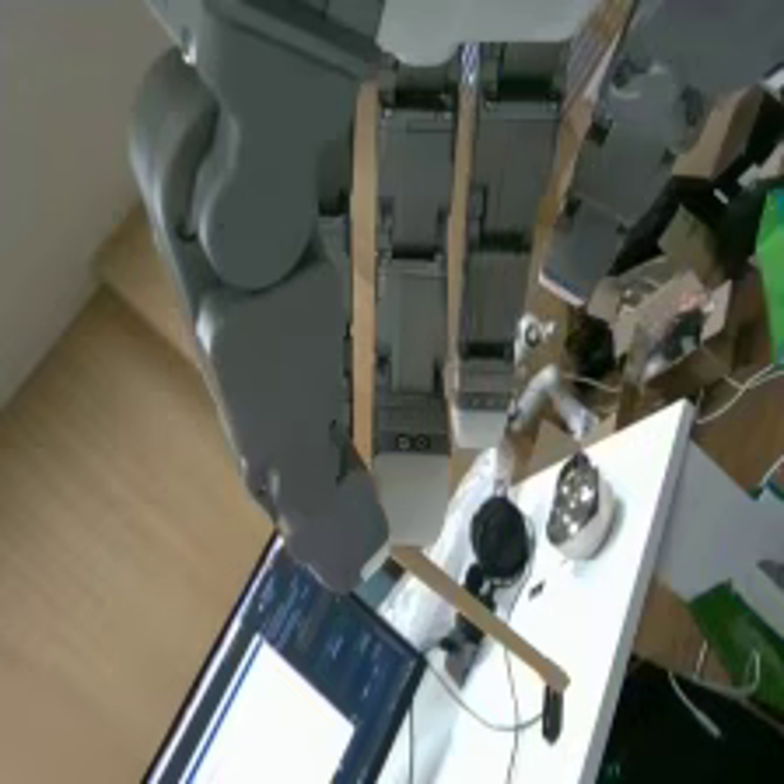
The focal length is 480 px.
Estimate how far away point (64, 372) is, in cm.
247.5
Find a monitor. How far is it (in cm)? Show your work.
Pixel: (302, 680)
Endpoints: (207, 659), (386, 754)
Size in pixels = sqrt((386 - 207)**2 + (754 - 659)**2) = 203 px
True size ~ 32.9 cm
Depth = focal length * true size / size in pixels = 480 * 32.9 / 203 = 77.8 cm
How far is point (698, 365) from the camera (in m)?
1.874
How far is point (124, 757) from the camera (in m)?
2.149
